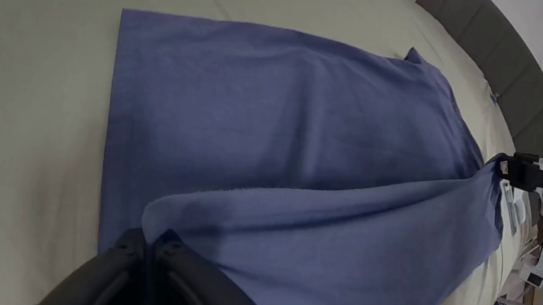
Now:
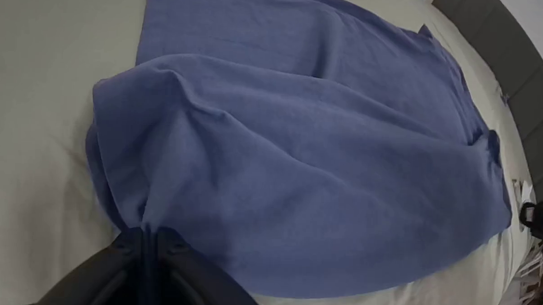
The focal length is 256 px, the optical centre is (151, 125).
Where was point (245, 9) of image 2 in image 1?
[218, 78]
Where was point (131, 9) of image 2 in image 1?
[92, 93]
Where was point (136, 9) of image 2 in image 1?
[98, 92]
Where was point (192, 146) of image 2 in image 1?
hidden
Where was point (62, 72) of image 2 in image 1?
[25, 184]
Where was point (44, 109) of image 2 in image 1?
[14, 229]
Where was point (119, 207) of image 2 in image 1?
out of view
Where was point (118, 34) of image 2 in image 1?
[79, 131]
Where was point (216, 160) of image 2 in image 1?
hidden
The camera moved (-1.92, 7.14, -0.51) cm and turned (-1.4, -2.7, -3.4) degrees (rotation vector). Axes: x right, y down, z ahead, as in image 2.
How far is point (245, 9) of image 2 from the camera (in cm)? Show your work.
Same point in image 1: (218, 78)
Lens distortion: too large to triangulate
Estimated depth ≈ 22.9 cm
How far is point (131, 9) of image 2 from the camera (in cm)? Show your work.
Same point in image 1: (92, 93)
Lens distortion: too large to triangulate
Estimated depth ≈ 21.8 cm
